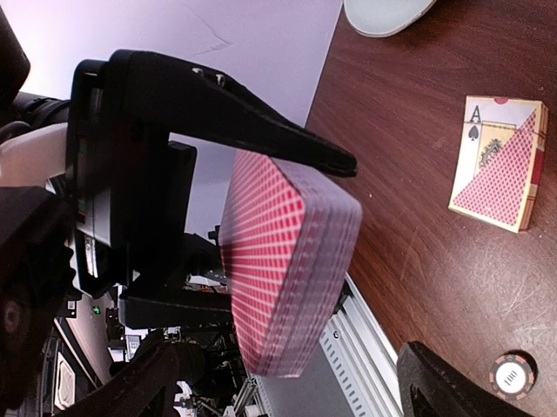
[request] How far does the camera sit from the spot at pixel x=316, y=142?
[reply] 9.4cm
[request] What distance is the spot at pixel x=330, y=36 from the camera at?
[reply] 44.3cm
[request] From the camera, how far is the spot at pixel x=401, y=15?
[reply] 24.5cm
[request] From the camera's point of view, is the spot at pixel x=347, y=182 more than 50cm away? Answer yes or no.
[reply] No
